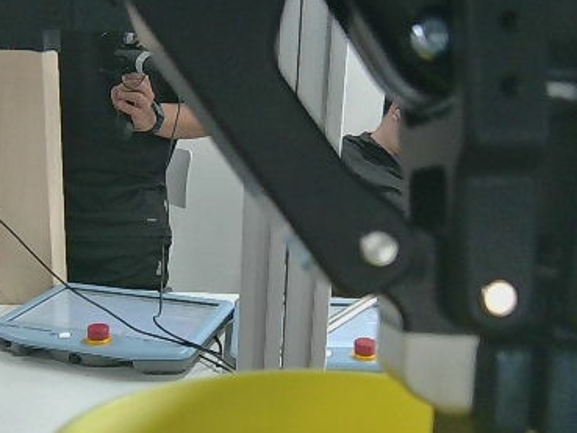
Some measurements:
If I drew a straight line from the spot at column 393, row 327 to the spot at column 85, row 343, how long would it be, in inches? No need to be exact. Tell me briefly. Just about 34 inches.
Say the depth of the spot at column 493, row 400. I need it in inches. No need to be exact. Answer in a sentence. That's 5 inches.
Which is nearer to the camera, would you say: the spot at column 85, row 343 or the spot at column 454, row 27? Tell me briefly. The spot at column 454, row 27.
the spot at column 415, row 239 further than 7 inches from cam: no
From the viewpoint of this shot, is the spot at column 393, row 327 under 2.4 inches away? no
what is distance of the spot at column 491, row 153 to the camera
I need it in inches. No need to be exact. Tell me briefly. 5 inches or so.
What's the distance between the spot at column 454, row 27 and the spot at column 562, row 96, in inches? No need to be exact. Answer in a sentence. It's about 1 inch.
